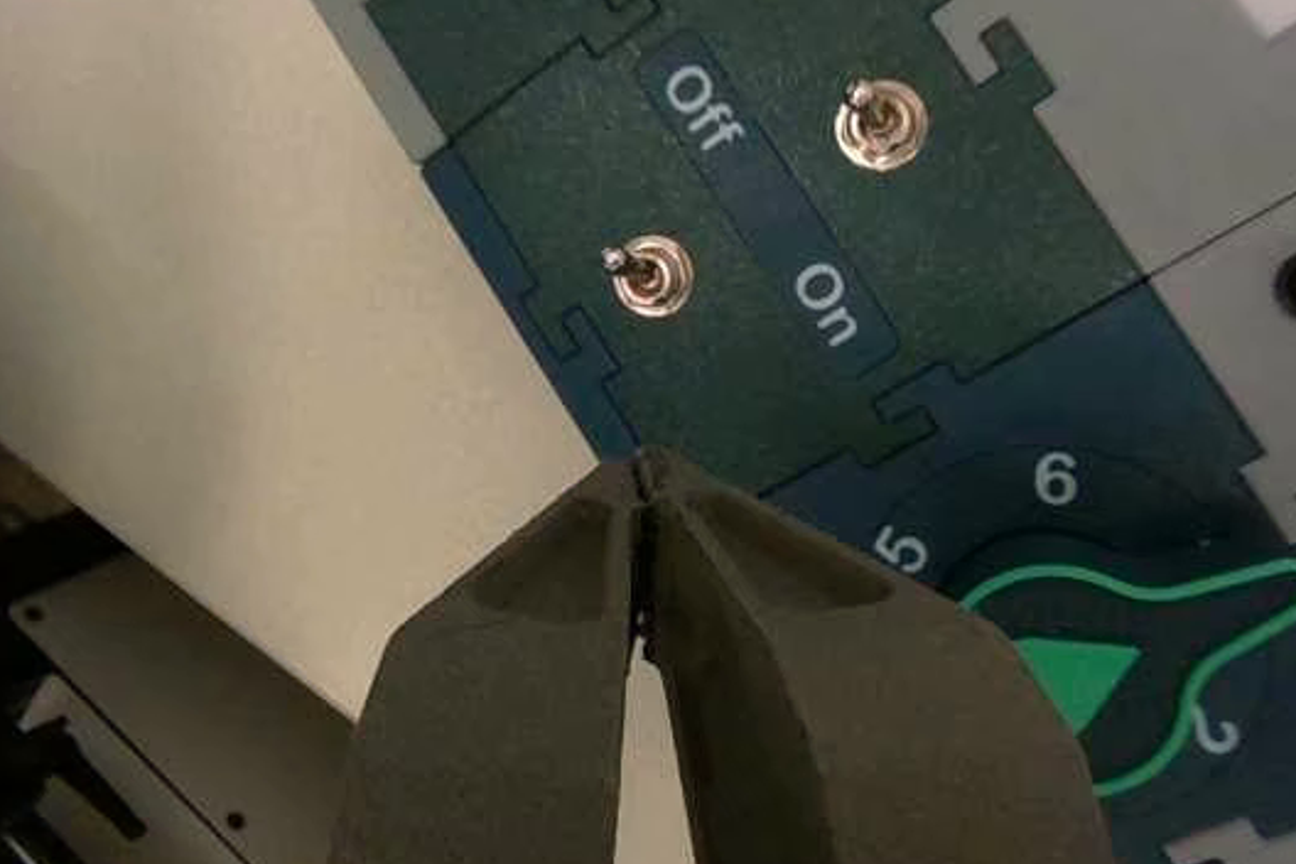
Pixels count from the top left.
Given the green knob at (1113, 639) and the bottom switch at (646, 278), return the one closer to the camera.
the green knob
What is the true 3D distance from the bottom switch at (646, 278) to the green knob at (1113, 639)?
approximately 109 mm
